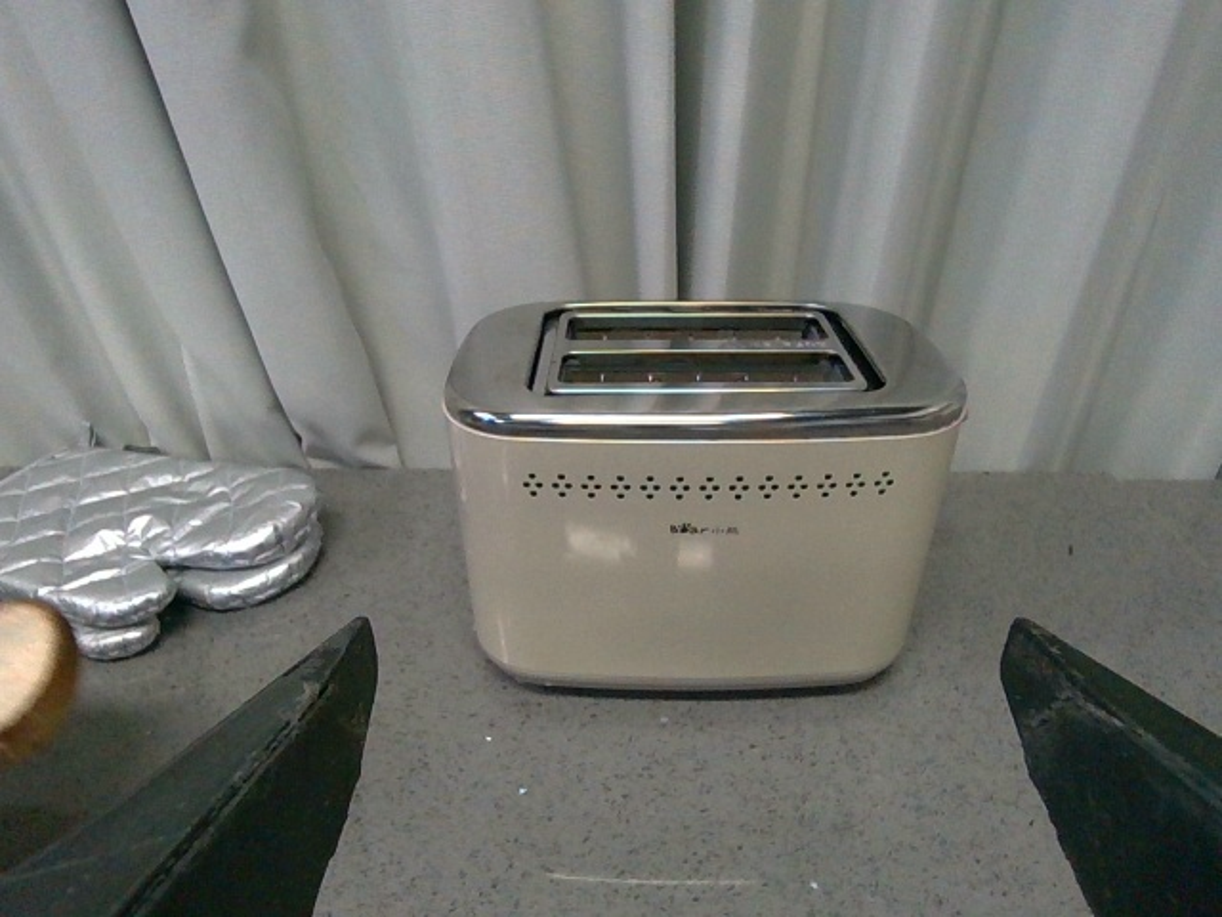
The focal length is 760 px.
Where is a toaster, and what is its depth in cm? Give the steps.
Position in the image: (701, 486)
Endpoints: (459, 495), (942, 495)
Apparent size = 942 - 459 = 483 px
Actual size ≈ 22.9 cm
Depth = focal length × actual size / apparent size = 760 × 22.9 / 483 = 36.0 cm
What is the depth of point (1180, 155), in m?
0.516
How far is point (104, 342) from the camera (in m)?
0.592
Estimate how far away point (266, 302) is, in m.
0.542
